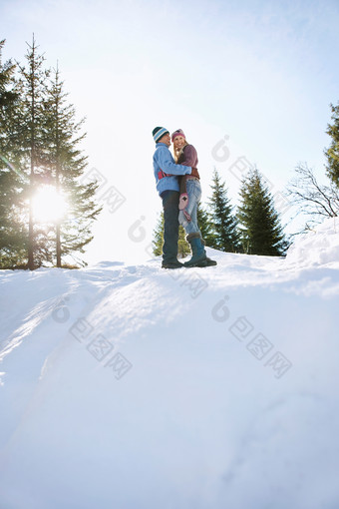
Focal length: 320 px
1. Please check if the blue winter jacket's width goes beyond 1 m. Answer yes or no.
no
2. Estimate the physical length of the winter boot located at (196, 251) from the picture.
approximately 0.42 m
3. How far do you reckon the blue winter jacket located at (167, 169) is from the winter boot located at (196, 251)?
approximately 1.07 m
